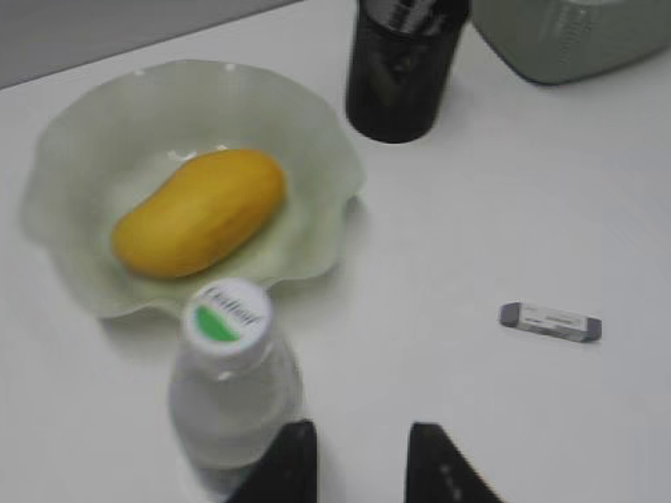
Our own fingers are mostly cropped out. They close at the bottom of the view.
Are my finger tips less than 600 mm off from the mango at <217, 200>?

yes

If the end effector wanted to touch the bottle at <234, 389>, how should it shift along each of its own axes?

48 mm left, then 53 mm down, then 132 mm forward

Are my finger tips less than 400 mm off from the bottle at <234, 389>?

yes

